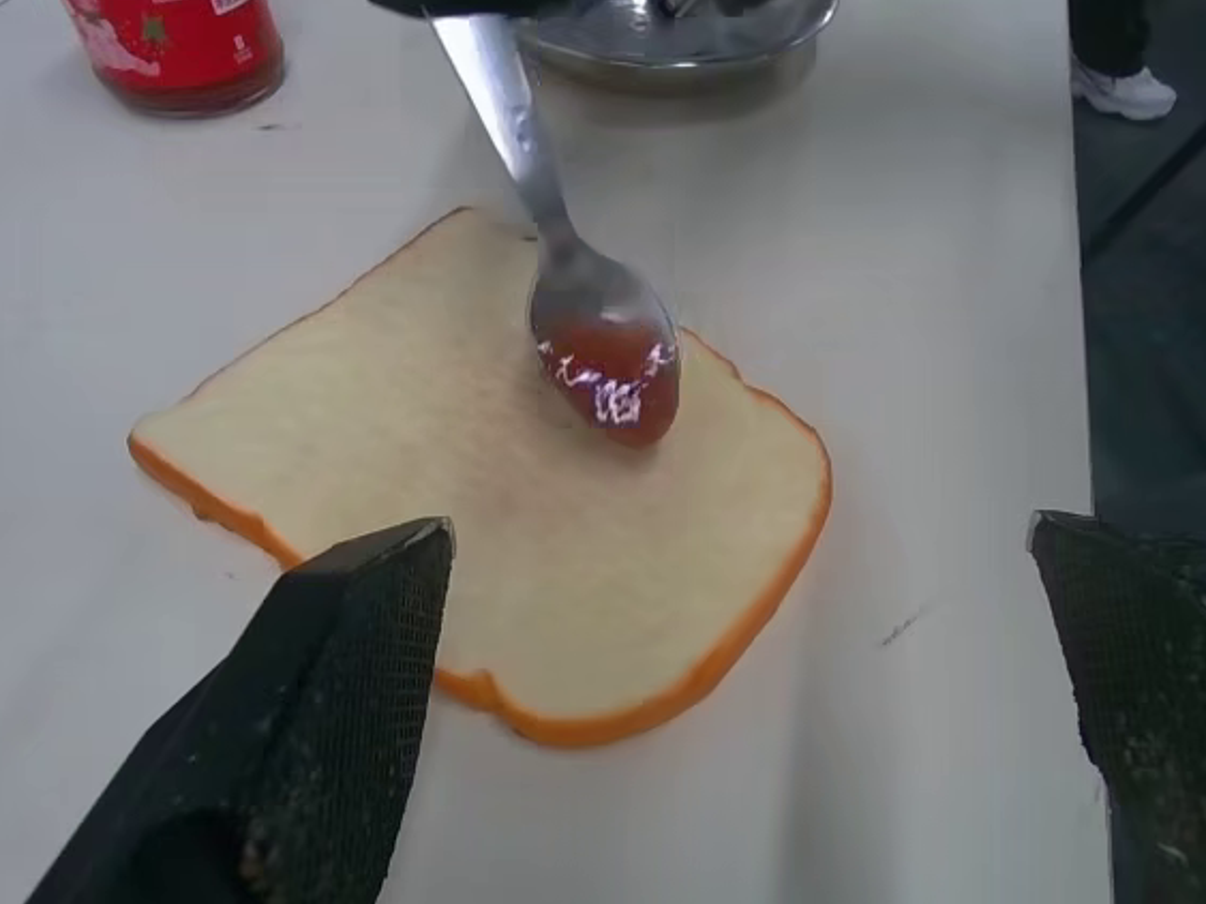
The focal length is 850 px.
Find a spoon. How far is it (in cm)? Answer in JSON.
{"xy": [605, 333], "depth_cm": 17.8}
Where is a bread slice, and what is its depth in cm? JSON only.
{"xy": [620, 570], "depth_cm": 18.5}
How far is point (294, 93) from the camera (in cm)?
28.6
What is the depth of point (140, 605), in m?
0.174
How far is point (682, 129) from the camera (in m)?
0.292
